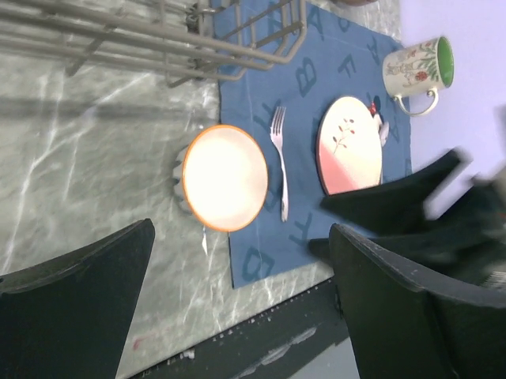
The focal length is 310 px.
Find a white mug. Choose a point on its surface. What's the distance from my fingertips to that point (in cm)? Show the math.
Where the fingertips would meet: at (239, 228), depth ≈ 14.9 cm
White mug: at (419, 69), depth ≈ 61.6 cm
Forward = object depth - fingertip depth = 61.6 - 14.9 = 46.7 cm
Right of the fingertips ≈ 34.3 cm
Down from the fingertips ≈ -26.4 cm
Total distance = √(forward² + right² + down²) = √(46.7² + 34.3² + (-26.4)²) = 63.7 cm
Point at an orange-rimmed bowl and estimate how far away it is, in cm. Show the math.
Pixel: (225, 177)
Edge pixels: (224, 125), (224, 231)
Size in the image = 231 - 125 = 106 px
Real size ≈ 11.2 cm
Distance = focal length · real size / size in the image = 310 · 11.2 / 106 = 32.8 cm
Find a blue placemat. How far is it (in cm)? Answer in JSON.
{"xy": [336, 63], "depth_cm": 54.2}
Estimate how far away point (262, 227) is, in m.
0.429
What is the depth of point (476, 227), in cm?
18.1
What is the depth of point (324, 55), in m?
0.518
